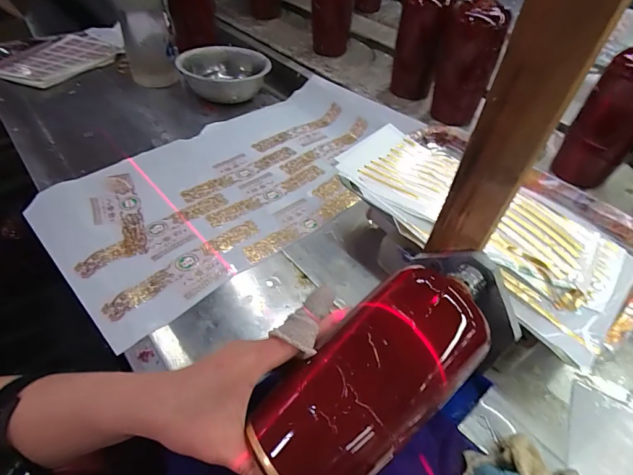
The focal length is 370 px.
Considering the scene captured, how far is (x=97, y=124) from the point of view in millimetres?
560

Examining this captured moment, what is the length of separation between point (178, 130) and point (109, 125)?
0.344 ft

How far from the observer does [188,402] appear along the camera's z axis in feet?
0.73

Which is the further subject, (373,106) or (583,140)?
(373,106)

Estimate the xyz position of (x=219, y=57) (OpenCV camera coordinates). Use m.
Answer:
(-0.176, -0.325, 0.664)

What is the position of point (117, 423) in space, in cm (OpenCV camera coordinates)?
(-12.5, 11.7, 23.0)

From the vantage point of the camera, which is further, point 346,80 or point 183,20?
point 183,20

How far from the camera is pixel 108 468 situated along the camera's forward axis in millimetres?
383

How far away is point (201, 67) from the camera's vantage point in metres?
0.66

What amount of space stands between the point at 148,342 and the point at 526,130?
346 millimetres

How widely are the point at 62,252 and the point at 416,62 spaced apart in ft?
1.93

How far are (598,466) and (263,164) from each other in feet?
1.60

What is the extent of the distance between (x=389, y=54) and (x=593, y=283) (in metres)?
0.61

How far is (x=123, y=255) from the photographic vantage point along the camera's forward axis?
0.41 meters

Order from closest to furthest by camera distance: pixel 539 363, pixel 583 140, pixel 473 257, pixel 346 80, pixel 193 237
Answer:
pixel 473 257 → pixel 539 363 → pixel 193 237 → pixel 583 140 → pixel 346 80

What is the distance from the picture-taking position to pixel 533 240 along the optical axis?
0.38m

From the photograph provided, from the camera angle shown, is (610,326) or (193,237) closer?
(610,326)

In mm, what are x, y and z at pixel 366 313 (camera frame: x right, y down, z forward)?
(33, 50, 240)

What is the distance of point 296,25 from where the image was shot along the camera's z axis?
2.844 feet

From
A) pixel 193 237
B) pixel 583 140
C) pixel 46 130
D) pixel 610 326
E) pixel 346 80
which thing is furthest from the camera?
pixel 346 80

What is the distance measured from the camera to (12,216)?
3.983 ft

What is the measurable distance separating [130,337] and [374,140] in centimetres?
34.5

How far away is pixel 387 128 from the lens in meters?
0.47
